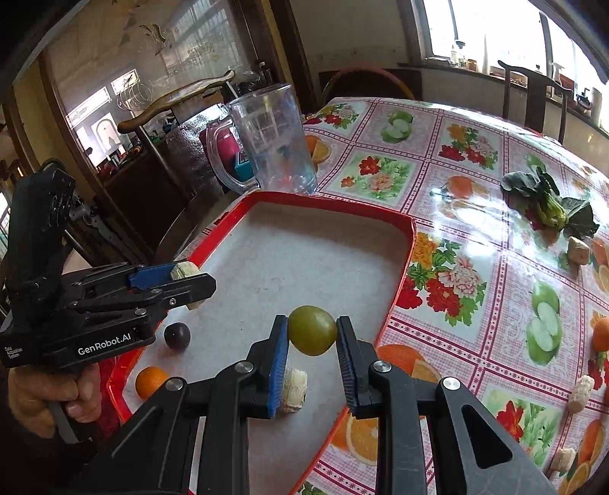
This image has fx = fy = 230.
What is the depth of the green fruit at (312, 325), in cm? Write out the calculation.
True span ≈ 2.6 cm
Edge pixels: (312, 305), (312, 356)
Span in pixels = 356 − 305 = 51 px
Depth = focal length × true span / span in pixels = 230 × 2.6 / 51 = 11.7 cm
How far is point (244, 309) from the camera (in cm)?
21.1
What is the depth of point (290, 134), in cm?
24.1
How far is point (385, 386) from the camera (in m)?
0.07
